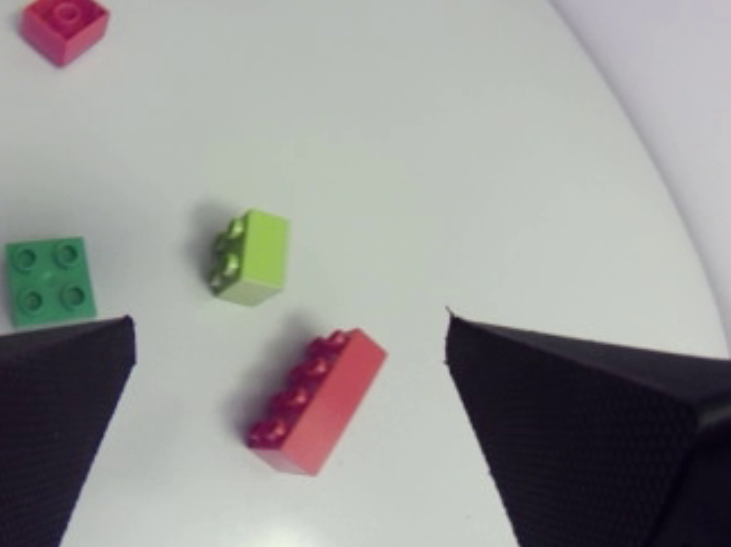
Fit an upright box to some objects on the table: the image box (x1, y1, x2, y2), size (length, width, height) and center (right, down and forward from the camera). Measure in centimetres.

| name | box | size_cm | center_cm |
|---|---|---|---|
| red toy brick | [247, 329, 387, 475] | [6.4, 2.9, 3.1] | [-2.4, 5.4, 20.9] |
| lime green toy brick | [209, 209, 288, 306] | [3.2, 2.4, 3.2] | [-5.1, -0.4, 21.0] |

